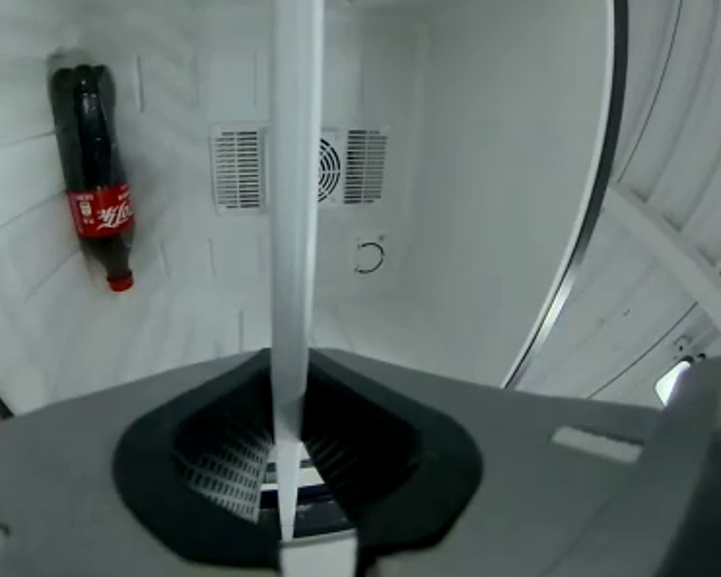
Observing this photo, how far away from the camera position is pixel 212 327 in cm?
32.3

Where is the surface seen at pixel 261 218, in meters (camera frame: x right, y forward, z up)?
(-0.114, 0.320, 0.079)

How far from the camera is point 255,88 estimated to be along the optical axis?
23.2 centimetres

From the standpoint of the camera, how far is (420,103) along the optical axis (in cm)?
29.4

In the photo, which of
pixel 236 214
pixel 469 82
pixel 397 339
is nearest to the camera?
pixel 469 82

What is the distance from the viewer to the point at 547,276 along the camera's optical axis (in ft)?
0.72

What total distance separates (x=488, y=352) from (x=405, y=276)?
0.523 feet

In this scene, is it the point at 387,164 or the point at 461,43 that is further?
the point at 387,164

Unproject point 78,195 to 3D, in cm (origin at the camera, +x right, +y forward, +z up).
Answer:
(-25.0, 17.8, 7.0)

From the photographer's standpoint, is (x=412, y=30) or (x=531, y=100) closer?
(x=531, y=100)

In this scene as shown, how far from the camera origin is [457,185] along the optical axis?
0.28 meters

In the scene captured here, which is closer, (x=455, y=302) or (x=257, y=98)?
(x=257, y=98)

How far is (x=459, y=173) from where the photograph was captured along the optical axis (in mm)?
274

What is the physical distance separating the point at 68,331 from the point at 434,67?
0.46m

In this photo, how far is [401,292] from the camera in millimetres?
422

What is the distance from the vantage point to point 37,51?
9.1cm

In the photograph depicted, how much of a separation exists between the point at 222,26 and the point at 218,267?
0.907 ft

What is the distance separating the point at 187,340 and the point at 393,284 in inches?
10.97

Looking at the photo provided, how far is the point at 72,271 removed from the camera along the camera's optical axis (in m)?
0.20

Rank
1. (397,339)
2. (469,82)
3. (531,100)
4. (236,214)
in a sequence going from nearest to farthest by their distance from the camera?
(531,100), (469,82), (236,214), (397,339)

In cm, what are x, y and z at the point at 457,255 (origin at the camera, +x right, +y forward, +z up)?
(10.0, 30.6, 3.1)

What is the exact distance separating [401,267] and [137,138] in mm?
365

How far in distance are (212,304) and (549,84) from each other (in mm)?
404
